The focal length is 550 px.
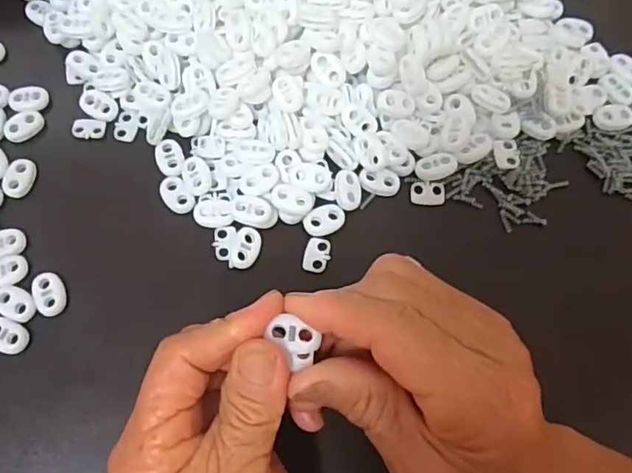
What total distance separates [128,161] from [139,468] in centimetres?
16.8

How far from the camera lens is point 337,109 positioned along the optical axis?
30.2 centimetres

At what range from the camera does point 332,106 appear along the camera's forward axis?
300 millimetres

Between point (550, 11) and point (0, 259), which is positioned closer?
point (0, 259)

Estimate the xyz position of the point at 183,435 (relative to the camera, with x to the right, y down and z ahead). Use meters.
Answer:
(-0.047, 0.071, 0.192)

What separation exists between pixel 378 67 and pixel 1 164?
0.697 ft

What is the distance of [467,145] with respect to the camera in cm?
30.9

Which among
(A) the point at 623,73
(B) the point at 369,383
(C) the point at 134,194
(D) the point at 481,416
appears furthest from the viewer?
(A) the point at 623,73

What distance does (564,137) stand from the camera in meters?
0.322

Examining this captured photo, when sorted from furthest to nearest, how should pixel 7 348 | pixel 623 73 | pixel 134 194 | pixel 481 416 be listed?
pixel 623 73 > pixel 134 194 > pixel 7 348 > pixel 481 416

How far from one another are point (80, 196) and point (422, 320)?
7.74 inches

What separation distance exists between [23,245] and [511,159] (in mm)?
266

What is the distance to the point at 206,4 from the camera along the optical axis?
307 millimetres

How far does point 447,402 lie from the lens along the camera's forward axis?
17.6 cm

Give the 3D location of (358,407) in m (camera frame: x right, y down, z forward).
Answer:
(0.015, 0.061, 0.199)

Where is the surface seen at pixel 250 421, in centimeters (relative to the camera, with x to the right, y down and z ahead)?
(-2.4, 6.7, 19.8)

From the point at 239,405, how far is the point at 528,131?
223 mm

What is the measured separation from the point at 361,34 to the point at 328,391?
0.648 ft

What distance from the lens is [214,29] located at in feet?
0.988

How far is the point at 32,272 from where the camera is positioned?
27.2cm

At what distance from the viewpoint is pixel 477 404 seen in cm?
17.4

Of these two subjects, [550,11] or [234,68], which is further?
[550,11]

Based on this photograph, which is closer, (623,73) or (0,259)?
(0,259)
